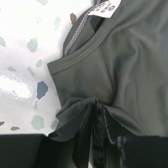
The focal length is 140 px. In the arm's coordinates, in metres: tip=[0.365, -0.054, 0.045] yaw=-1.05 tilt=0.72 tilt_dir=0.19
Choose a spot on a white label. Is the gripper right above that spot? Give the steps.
White label: pixel (103, 7)
Where the gripper would land: (96, 107)
Gap right in the image ≈ 0.013 m
Gap up in the image ≈ 0.109 m
Image right, in the arm's axes = (cos(yaw), sin(yaw)) = (cos(-1.05), sin(-1.05)) = (0.498, -0.867)
Image up, in the arm's axes = (-sin(yaw), cos(yaw)) = (0.867, 0.498)
Move = gap right × image right + gap up × image up = 0.013 × (0.498, -0.867) + 0.109 × (0.867, 0.498) = (0.101, 0.043) m
Goal = tip + move = (0.365, -0.054) + (0.101, 0.043) = (0.466, -0.011) m
Length of the move = √(0.101² + 0.043²) = 0.110 m
Lined up (within 0.02 m)? 0.110 ≥ 0.02, so no
